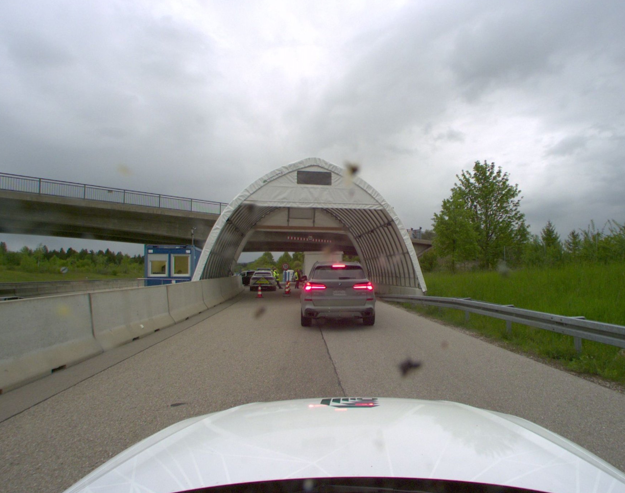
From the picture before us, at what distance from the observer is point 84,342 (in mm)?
6631

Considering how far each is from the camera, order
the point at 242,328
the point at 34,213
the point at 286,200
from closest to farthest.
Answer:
the point at 242,328, the point at 286,200, the point at 34,213

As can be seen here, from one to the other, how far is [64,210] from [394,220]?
25568 mm

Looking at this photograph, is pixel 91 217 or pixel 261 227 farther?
pixel 91 217

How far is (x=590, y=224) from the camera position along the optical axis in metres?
15.9

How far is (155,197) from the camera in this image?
3015 centimetres

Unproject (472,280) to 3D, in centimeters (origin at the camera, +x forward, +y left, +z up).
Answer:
(1509, -729, -151)

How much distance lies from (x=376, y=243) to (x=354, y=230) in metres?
3.73

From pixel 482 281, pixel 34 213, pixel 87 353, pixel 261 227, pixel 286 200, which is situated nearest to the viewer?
pixel 87 353

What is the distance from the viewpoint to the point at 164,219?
1251 inches

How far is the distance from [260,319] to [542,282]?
29.0 feet

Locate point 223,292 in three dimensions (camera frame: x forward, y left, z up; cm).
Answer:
(1800, 439, -233)

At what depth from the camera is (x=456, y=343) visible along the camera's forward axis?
6.73 meters

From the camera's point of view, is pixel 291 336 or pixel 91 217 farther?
pixel 91 217

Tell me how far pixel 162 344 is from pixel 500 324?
7.63m

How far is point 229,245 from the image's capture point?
21925 mm

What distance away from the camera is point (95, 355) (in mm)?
6703

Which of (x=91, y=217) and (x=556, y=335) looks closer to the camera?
(x=556, y=335)

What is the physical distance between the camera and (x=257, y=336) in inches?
315

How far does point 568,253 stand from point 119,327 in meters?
19.4

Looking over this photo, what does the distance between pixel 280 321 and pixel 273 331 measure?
1577mm

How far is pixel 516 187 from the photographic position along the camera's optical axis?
29.6 meters

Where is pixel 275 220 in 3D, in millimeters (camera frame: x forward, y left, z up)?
(26184, 2560, 1825)
